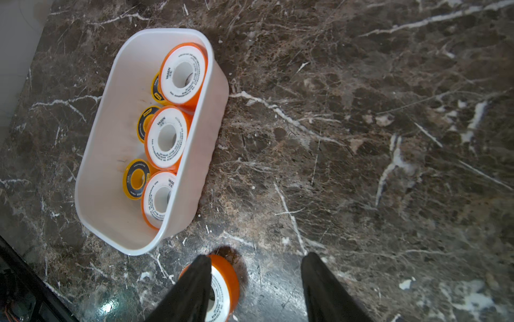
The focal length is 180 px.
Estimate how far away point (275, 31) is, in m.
0.247
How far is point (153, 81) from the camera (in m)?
0.282
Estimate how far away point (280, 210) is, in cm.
21.1
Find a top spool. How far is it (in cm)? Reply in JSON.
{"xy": [184, 64], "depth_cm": 22.2}
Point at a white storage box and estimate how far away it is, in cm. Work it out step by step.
Pixel: (109, 213)
Endpoints: (94, 122), (211, 157)
Span in the image = √((211 - 94)² + (157 - 122)²) = 122 px
Actual span ≈ 16.6 cm
Depth = focal length · actual span / span in the image = 180 · 16.6 / 122 = 24.5 cm
